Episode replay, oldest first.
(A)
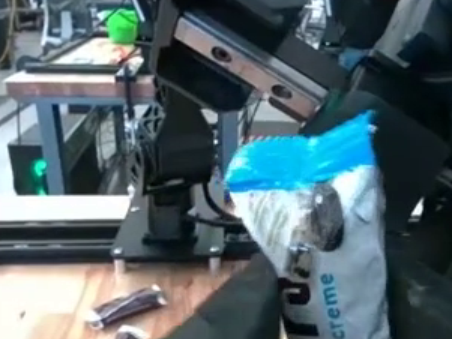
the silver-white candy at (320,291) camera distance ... 3.4 inches
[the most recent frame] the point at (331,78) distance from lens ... 5.6 inches
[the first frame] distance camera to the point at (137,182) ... 22.4 inches
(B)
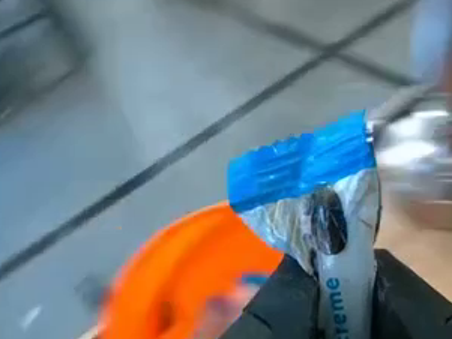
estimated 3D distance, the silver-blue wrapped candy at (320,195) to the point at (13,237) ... 86.0 inches
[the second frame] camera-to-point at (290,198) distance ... 3.6 inches
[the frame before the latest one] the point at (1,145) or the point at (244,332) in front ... the point at (244,332)
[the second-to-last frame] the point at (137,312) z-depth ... 19.6 inches
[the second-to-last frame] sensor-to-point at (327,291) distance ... 3.4 inches
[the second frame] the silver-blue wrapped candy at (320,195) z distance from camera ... 3.5 inches
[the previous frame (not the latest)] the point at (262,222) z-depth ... 3.4 inches
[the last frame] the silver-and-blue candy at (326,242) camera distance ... 3.4 inches
